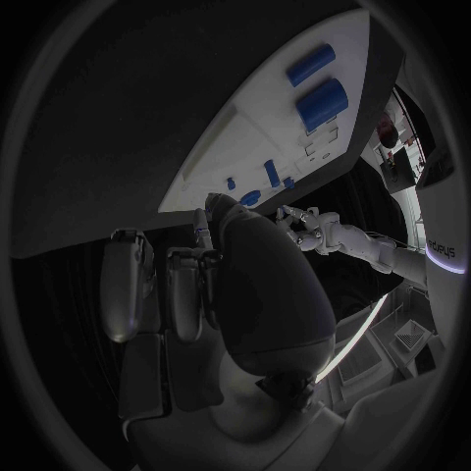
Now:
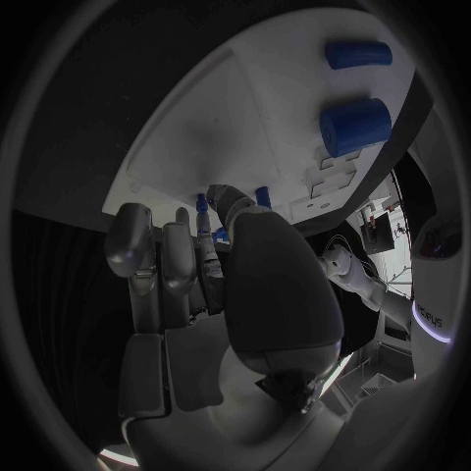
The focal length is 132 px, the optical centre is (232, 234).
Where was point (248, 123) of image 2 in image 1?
[250, 133]
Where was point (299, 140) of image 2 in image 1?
[286, 124]
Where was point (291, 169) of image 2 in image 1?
[287, 141]
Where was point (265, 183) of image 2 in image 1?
[269, 157]
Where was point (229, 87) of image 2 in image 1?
[237, 124]
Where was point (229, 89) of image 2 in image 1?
[237, 125]
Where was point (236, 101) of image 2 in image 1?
[242, 128]
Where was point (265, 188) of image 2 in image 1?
[270, 161]
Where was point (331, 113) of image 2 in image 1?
[300, 105]
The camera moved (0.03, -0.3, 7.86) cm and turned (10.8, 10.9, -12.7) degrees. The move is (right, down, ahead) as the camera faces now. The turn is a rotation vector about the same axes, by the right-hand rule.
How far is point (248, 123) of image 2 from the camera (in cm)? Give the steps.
Match in image 1: (250, 133)
Lens distortion: too large to triangulate
Depth ≈ 7.6 cm
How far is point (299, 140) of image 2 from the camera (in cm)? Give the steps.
Match in image 1: (286, 124)
Lens distortion: too large to triangulate
Depth ≈ 10.7 cm
